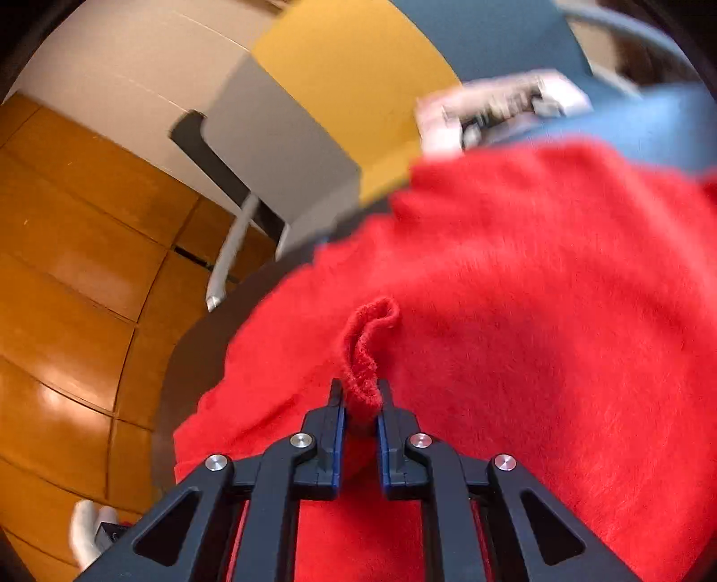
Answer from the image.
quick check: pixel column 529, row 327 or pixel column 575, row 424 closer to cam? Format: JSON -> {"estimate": "pixel column 575, row 424"}
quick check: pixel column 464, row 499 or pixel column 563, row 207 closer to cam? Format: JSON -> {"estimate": "pixel column 464, row 499"}
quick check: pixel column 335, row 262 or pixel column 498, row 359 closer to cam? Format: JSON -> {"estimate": "pixel column 498, row 359"}
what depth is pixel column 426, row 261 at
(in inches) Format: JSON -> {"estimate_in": 6.1}
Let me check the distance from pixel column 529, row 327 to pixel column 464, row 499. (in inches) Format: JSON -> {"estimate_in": 3.3}
